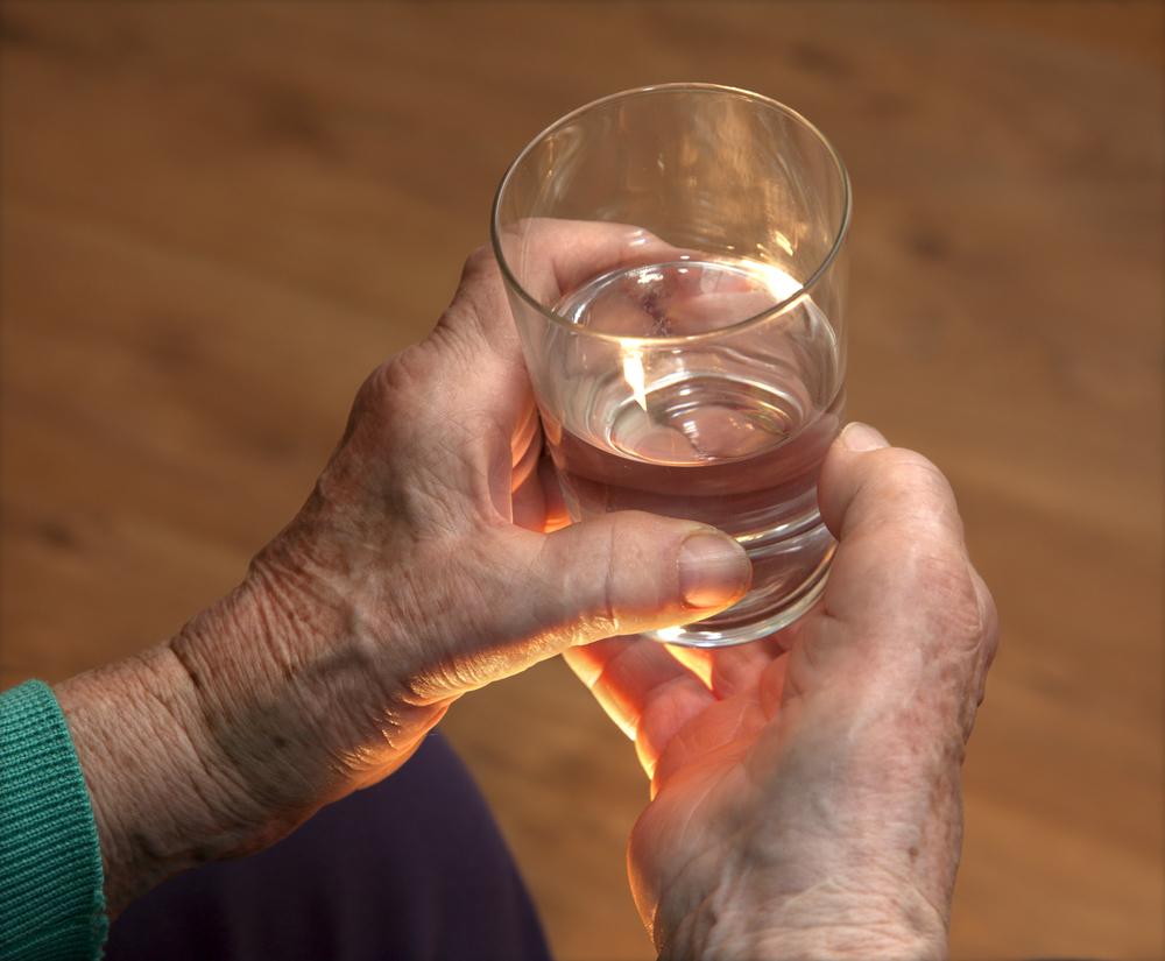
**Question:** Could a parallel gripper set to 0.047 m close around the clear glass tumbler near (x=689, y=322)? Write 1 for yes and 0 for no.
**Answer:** 0

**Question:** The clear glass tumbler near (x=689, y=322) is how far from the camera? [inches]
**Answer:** 20.8

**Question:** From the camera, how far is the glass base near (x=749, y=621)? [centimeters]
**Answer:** 53.7

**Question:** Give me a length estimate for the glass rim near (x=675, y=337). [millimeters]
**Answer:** 74

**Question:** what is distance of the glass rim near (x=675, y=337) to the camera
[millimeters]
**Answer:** 460

